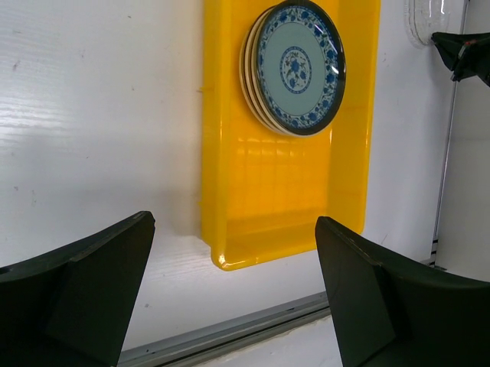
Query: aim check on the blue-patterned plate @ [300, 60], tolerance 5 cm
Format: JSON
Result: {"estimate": false}
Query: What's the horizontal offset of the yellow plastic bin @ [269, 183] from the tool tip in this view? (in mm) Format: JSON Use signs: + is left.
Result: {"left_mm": -37}
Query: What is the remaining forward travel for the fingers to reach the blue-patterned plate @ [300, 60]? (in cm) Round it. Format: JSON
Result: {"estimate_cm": 26}
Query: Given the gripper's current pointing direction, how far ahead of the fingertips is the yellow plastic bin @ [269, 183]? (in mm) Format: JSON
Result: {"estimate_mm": 175}
